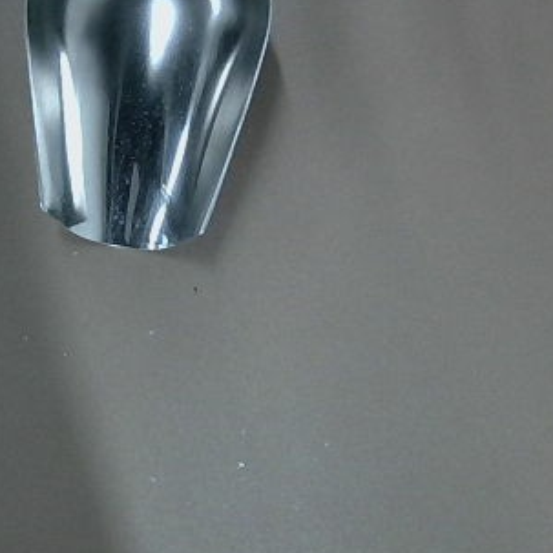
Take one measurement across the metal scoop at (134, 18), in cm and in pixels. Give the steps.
Actual size ≈ 9.6 cm
Edge pixels: (28, 18), (269, 18)
Apparent size = 269 − 28 = 241 px
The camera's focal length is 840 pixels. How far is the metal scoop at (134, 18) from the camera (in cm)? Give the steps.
Depth = focal length × actual size ÷ apparent size = 840 × 9.6 ÷ 241 = 33.5 cm
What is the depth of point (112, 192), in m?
0.347
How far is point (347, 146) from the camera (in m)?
0.365
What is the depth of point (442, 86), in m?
0.363
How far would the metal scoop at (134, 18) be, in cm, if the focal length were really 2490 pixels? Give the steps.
Depth = focal length × actual size ÷ apparent size = 2490 × 9.6 ÷ 241 = 99.2 cm
